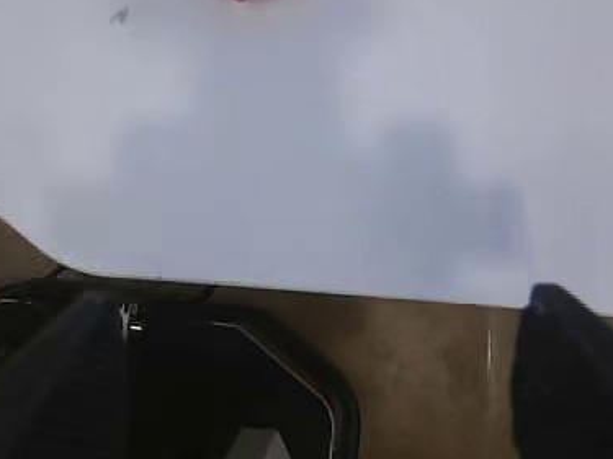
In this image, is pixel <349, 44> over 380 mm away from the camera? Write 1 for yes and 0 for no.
0

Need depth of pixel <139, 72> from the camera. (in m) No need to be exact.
Along the camera's viewing axis, pixel <139, 72> is 0.29 m out.

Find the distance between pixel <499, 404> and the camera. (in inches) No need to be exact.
The camera is separated from pixel <499, 404> by 38 in.

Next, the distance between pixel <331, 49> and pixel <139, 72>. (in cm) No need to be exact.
Between pixel <331, 49> and pixel <139, 72>, the distance is 7 cm.

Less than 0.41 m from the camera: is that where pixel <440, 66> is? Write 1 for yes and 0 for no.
1

